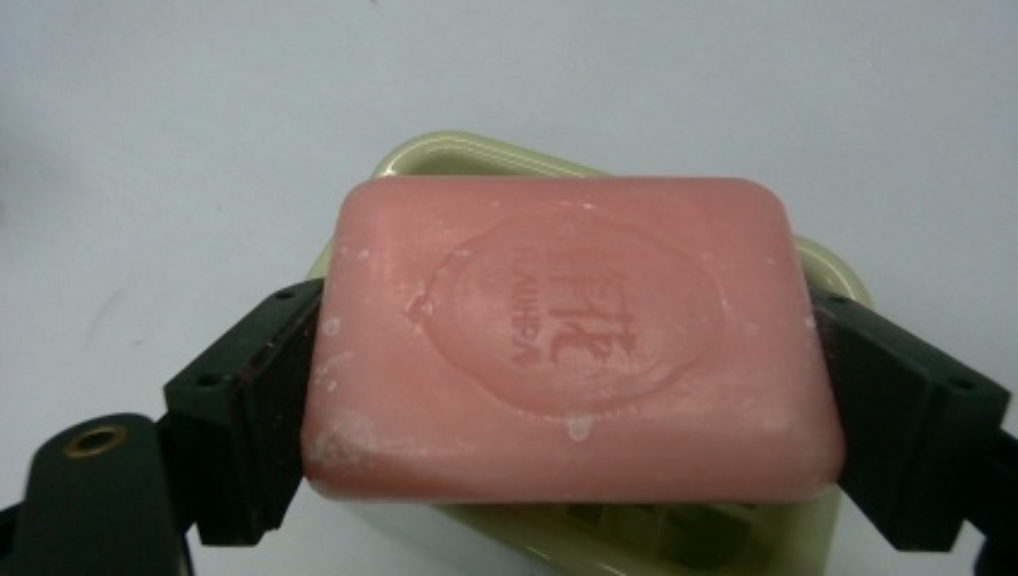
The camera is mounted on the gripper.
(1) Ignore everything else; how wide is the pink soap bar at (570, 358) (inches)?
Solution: around 1.9 inches
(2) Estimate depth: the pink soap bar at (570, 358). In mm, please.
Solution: around 72 millimetres
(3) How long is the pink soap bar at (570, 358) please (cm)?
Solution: around 7.3 centimetres
